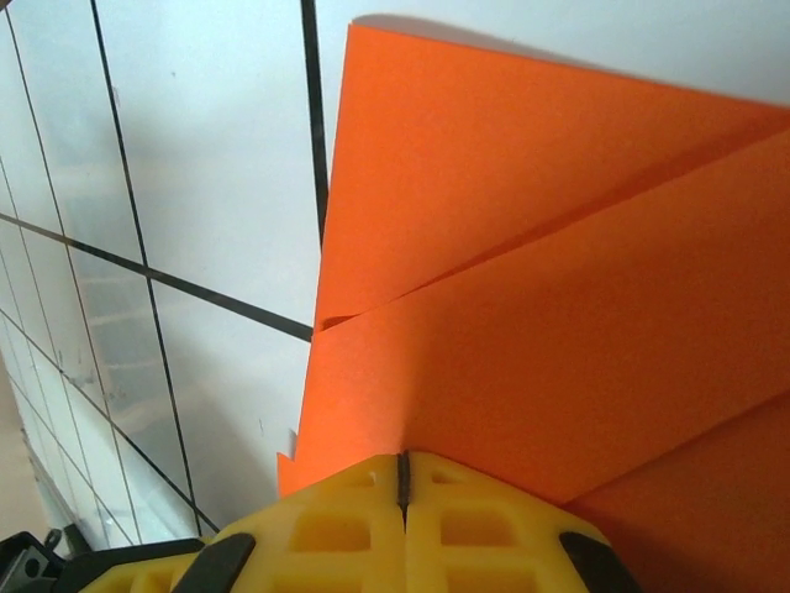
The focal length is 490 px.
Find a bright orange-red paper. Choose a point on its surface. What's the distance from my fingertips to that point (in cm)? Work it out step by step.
Where the fingertips would meet: at (405, 481), depth ≈ 9.3 cm
Bright orange-red paper: at (556, 287), depth ≈ 6.4 cm
Forward = object depth − fingertip depth = 6.4 − 9.3 = -2.9 cm
Right of the fingertips ≈ 1.9 cm
Down from the fingertips ≈ -3.6 cm
Total distance = √(forward² + right² + down²) = √((-2.9)² + 1.9² + (-3.6)²) = 5.0 cm
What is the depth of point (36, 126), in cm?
21.5
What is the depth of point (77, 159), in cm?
18.9
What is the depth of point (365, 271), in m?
0.087
